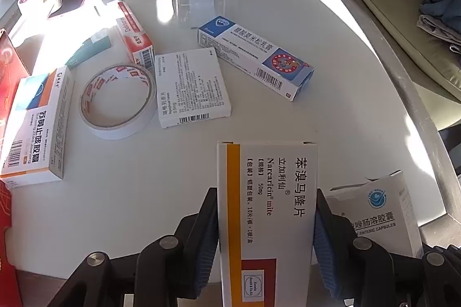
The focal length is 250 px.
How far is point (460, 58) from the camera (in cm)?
54.3
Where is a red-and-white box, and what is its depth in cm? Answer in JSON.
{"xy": [135, 33], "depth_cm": 24.5}
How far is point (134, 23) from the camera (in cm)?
25.4
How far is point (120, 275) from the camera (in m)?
0.062
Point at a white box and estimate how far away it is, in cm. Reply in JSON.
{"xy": [380, 217], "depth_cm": 10.5}
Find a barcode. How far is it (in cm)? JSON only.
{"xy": [194, 118], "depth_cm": 23.3}
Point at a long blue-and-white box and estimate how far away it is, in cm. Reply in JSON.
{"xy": [257, 62], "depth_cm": 26.2}
